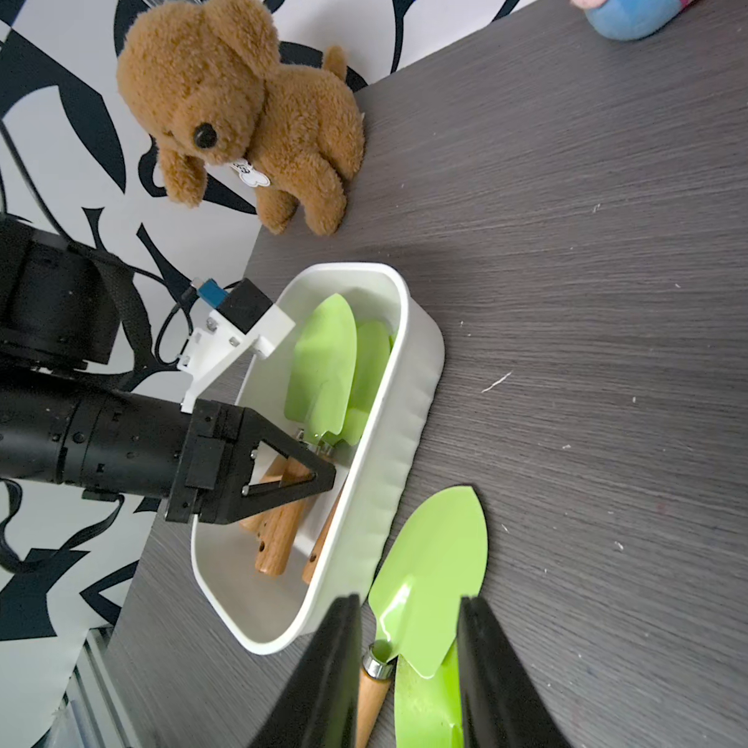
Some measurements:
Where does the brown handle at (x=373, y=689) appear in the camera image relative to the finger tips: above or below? below
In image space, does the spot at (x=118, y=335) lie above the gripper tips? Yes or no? yes
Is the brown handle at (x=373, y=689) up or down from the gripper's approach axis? down
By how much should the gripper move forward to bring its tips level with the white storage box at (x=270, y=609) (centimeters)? 12.9 centimeters
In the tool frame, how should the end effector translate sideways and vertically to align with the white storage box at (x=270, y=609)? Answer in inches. left by 4.0 inches, then down by 6.9 inches
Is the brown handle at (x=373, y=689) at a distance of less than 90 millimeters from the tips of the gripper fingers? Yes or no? no
